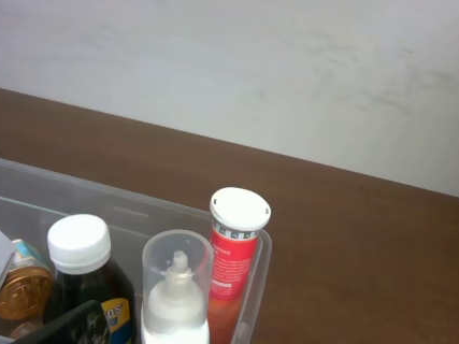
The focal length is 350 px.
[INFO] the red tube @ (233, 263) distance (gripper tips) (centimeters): 11.2
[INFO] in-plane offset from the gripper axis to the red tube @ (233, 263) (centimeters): left: 2.4 / down: 5.2
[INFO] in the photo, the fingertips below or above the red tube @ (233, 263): below
